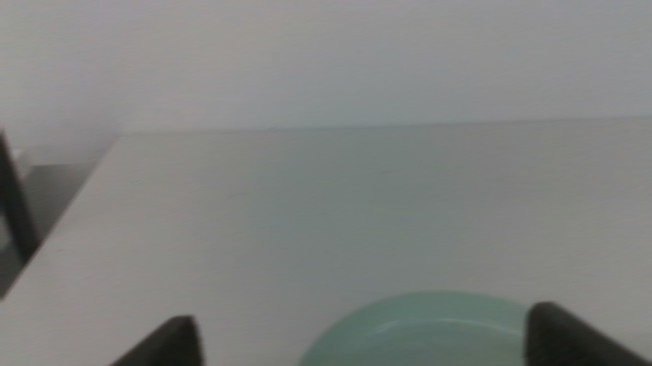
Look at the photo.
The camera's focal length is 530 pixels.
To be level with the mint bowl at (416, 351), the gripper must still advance 16.5 cm.
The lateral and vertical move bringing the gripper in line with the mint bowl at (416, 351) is 3.5 cm to the right and 11.9 cm down.
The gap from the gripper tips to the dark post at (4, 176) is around 40.6 cm.
